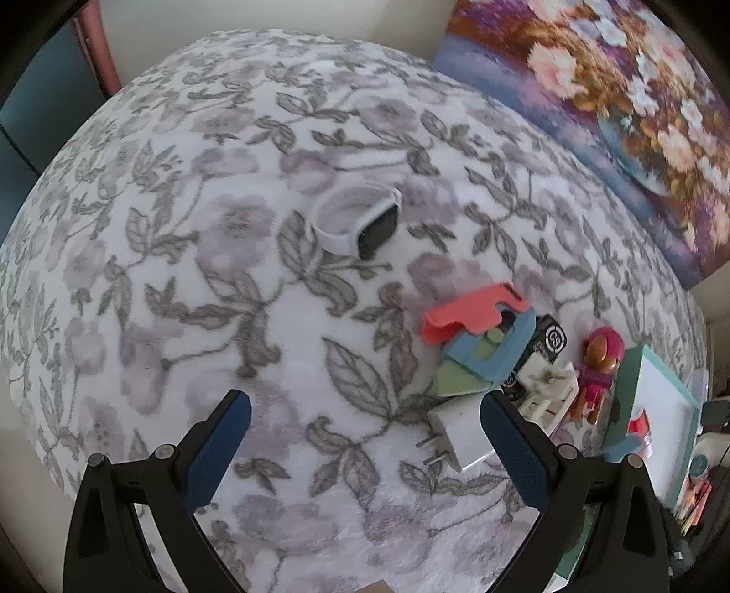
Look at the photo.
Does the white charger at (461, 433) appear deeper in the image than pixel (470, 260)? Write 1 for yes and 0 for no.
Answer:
0
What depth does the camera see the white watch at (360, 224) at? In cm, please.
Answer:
15.6 cm
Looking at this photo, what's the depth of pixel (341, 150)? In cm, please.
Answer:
20.6 cm
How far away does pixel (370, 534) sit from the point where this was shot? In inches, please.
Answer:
5.4 in
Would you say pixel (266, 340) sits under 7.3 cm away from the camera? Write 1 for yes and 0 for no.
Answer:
0
